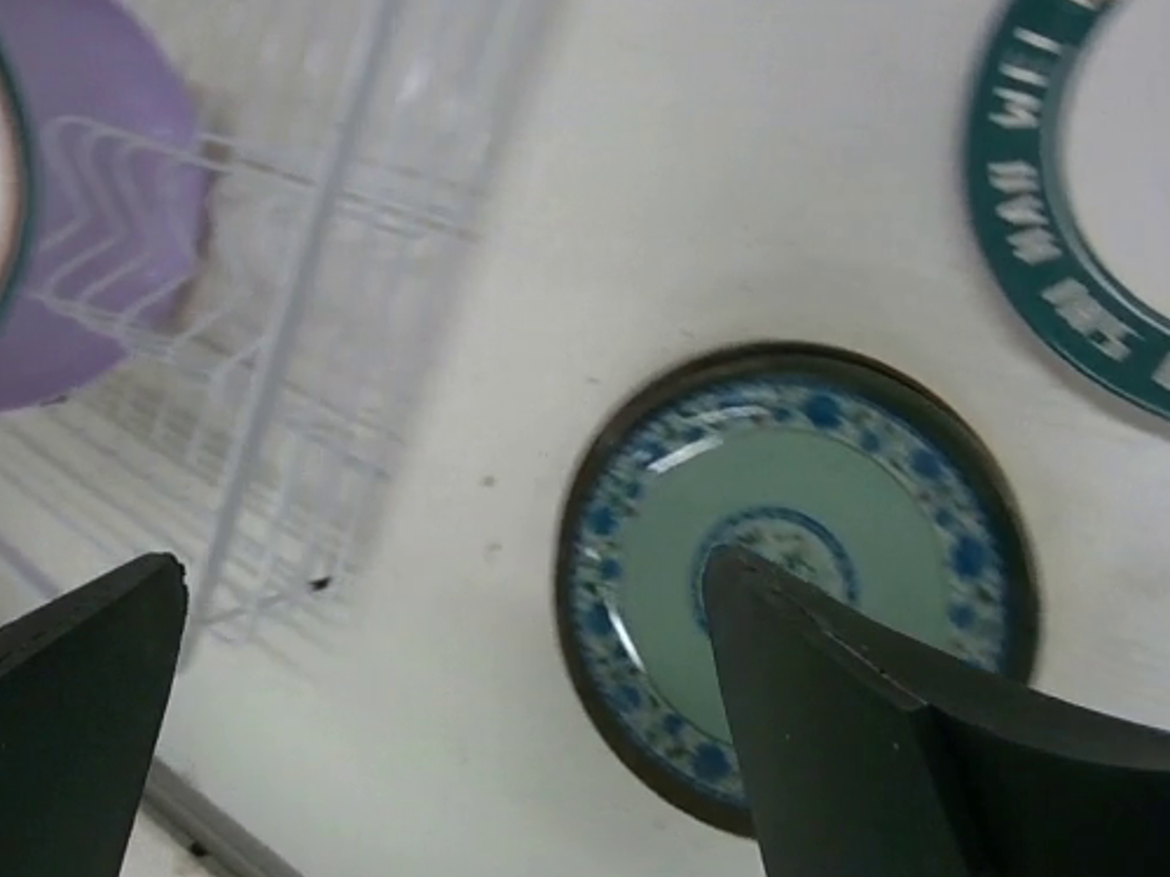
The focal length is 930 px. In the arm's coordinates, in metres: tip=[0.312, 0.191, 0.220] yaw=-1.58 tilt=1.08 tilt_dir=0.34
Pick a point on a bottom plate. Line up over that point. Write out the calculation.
Bottom plate: at (801, 454)
Where the gripper would land: (771, 556)
Error right in the picture ≈ 0.016 m
Error up in the picture ≈ 0.032 m
Picture right, in the arm's axes = (cos(yaw), sin(yaw)) = (cos(-1.58), sin(-1.58)) = (-0.009, -1.000)
Picture up, in the arm's axes = (-sin(yaw), cos(yaw)) = (1.000, -0.009)
Move = error right · picture right + error up · picture up = 0.016 · (-0.009, -1.000) + 0.032 · (1.000, -0.009) = (0.032, -0.016) m
New position = tip + move = (0.312, 0.191) + (0.032, -0.016) = (0.344, 0.175) m
Distance to move = √(0.032² + (-0.016)²) = 0.036 m
Lined up before the move (within 0.02 m)? 0.036 ≥ 0.02, so no
